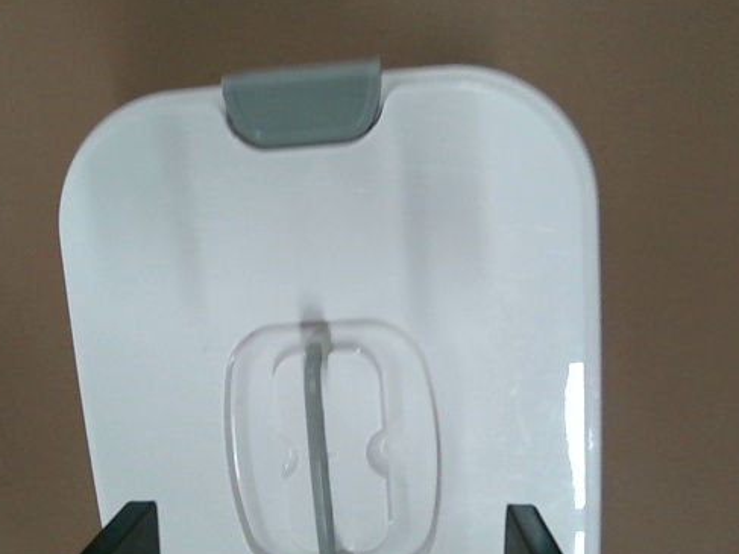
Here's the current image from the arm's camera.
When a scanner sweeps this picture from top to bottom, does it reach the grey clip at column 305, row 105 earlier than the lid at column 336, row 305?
Yes.
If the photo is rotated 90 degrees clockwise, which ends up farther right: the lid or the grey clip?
The grey clip.
